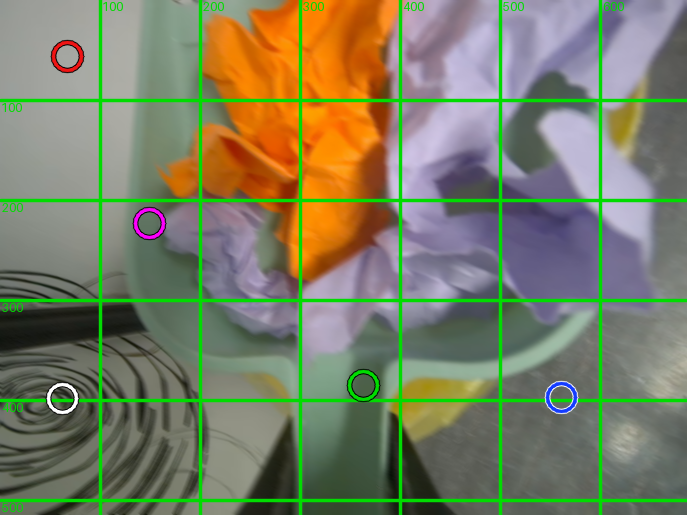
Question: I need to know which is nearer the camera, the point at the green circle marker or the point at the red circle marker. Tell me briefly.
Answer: The point at the green circle marker.

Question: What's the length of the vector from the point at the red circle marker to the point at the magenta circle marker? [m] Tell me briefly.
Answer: About 0.297 m, straight-line.

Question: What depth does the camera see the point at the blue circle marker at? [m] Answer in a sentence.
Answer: It's roughly 0.315 m from the lens.

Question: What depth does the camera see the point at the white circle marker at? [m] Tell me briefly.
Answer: Depth: 0.292 m.

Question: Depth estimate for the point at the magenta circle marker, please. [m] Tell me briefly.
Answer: Roughly 0.098 m from the viewpoint.

